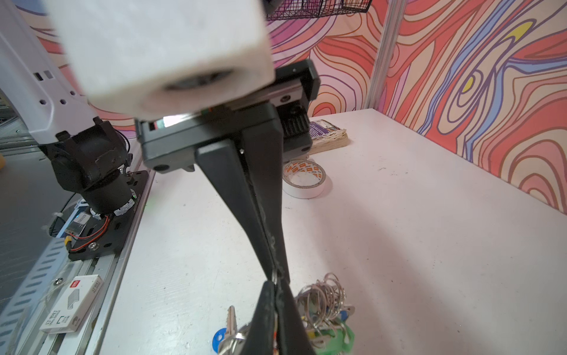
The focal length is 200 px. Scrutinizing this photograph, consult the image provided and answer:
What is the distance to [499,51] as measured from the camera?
41.7 cm

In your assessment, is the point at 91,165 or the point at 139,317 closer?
the point at 139,317

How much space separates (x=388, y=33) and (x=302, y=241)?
2.248ft

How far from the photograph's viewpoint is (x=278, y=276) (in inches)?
4.06

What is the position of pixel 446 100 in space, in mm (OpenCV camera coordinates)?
(461, -188, 524)

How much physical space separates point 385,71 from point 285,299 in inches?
31.99

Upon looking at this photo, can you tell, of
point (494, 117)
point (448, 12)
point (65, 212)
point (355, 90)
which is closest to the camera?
point (65, 212)

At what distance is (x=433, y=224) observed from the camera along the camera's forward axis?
0.327 meters

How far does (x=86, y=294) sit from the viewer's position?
24.5 cm

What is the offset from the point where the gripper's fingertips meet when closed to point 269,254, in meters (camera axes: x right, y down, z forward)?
(0.000, -0.013, 0.007)

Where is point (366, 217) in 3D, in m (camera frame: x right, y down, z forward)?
(0.163, 0.067, 0.340)

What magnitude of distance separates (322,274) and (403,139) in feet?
1.504

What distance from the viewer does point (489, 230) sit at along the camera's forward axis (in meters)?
0.317

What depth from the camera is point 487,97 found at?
44.5 cm

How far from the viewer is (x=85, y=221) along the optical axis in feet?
1.110

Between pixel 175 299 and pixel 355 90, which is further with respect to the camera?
pixel 355 90

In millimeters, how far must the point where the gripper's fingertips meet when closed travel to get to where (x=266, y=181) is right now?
48

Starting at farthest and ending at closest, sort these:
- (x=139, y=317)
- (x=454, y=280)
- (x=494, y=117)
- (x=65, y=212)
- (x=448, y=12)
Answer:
(x=448, y=12) → (x=494, y=117) → (x=65, y=212) → (x=454, y=280) → (x=139, y=317)

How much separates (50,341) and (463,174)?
2.332ft

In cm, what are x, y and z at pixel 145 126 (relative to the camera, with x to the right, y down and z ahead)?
(-6.4, -2.4, 10.0)

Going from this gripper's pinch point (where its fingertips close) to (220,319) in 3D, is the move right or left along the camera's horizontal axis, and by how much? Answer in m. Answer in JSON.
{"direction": "left", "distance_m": 0.060}

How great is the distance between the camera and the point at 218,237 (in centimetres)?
32.0

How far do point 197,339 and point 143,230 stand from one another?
0.639ft

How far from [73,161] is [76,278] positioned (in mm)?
145

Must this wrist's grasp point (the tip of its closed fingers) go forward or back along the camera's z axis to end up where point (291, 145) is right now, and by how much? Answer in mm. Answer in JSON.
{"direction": "forward", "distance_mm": 52}

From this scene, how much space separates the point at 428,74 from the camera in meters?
0.558
